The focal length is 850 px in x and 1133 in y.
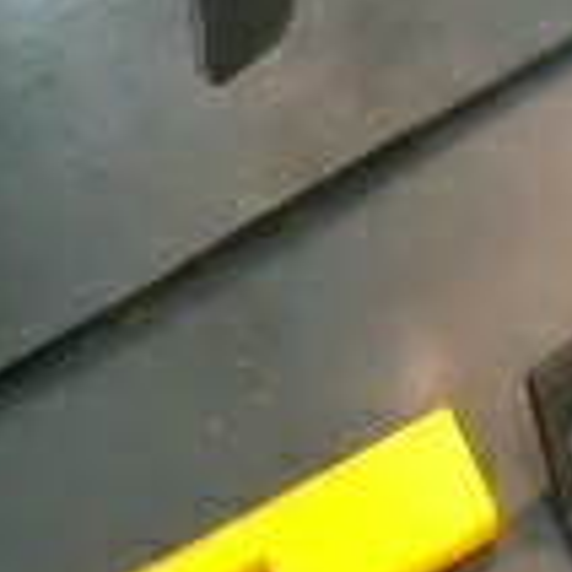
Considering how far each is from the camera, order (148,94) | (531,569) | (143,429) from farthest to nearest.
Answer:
(148,94) → (143,429) → (531,569)

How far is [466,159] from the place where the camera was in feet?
1.23

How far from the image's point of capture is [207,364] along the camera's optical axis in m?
0.34

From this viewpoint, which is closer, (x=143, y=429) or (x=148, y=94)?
(x=143, y=429)

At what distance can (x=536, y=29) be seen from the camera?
0.39 m

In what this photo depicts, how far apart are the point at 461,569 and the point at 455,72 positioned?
174 mm

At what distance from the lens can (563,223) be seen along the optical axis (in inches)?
13.81

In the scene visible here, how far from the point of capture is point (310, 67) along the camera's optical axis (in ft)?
1.19

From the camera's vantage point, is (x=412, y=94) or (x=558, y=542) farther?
(x=412, y=94)

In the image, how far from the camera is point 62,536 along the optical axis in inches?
12.08

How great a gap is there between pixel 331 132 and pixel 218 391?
0.322ft

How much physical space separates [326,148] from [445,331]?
0.08 meters

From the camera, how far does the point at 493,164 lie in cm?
37.2

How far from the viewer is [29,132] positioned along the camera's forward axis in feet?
1.10

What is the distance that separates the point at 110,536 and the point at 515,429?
5.92 inches

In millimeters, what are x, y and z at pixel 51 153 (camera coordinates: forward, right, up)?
(338, -90, 38)

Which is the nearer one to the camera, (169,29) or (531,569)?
(531,569)

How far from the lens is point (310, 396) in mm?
324

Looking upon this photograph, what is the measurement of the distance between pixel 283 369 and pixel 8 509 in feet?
0.36

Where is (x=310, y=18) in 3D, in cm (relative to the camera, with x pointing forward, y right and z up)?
(36.2, 1.1, 8.3)

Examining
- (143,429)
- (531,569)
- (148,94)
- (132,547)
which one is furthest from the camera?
(148,94)

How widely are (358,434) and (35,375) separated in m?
0.13

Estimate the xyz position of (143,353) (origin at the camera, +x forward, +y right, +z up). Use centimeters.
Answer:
(34.3, -5.7, -2.1)
